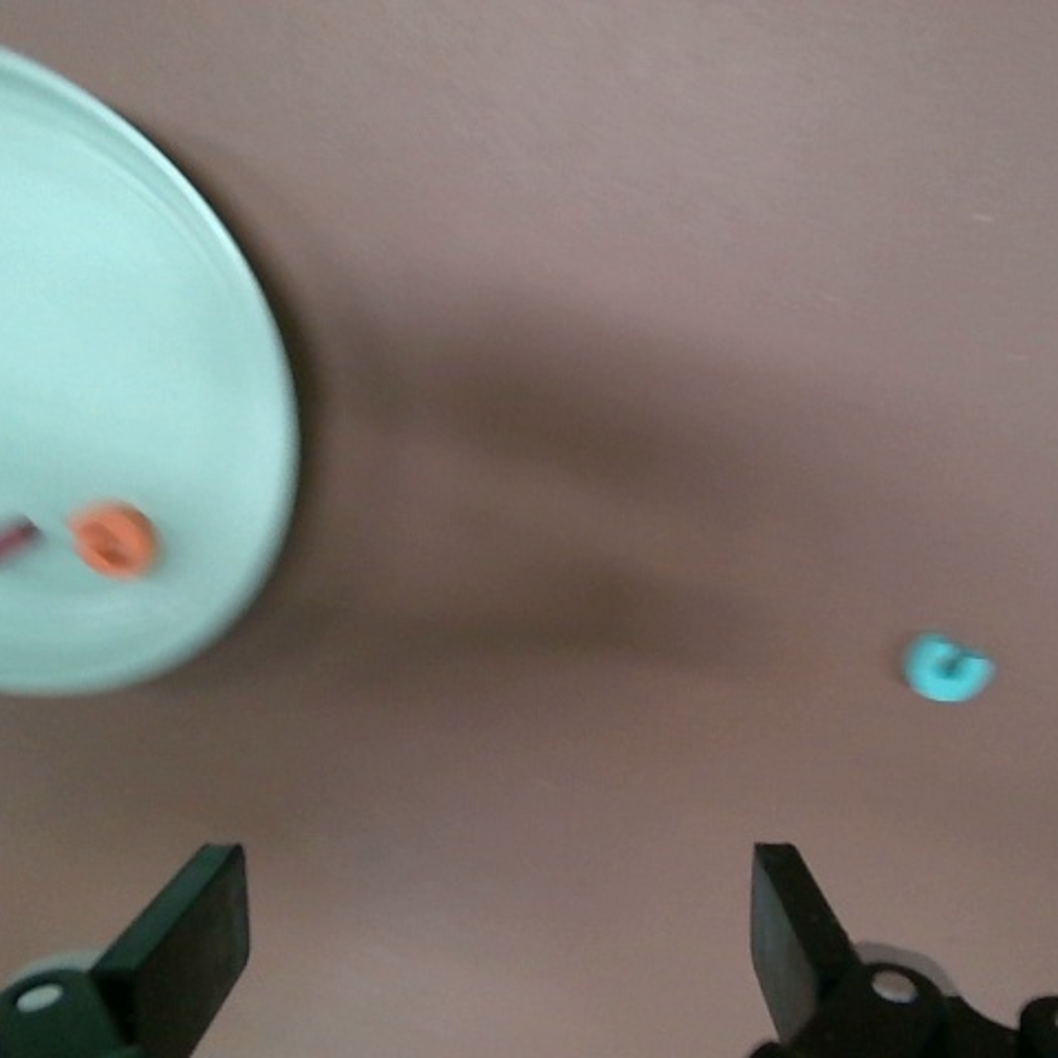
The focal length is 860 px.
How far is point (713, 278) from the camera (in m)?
0.26
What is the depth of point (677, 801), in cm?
32.9
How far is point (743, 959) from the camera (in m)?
0.36
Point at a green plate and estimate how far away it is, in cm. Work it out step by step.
Location: (45, 351)
Edges: (71, 84), (71, 693)
Span in the image = 693 - 84 = 609 px
Physical span ≈ 18.9 cm
Distance = focal length × physical span / span in the image = 860 × 18.9 / 609 = 26.7 cm
